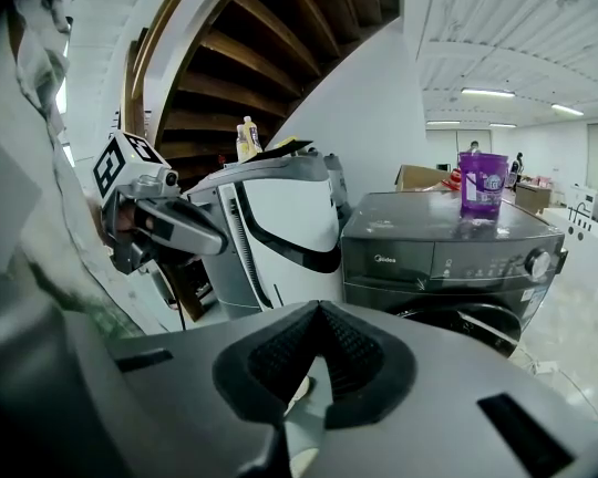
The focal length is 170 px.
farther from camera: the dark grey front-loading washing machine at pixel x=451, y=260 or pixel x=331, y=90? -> Pixel x=331, y=90.
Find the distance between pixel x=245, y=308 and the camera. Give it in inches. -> 33.1 in.
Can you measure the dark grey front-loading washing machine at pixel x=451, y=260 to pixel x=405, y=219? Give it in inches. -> 6.7 in.
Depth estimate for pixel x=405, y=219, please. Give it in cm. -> 40.3 cm.
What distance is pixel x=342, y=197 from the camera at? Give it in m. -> 1.385 m.
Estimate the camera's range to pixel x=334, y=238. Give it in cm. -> 73.0 cm.
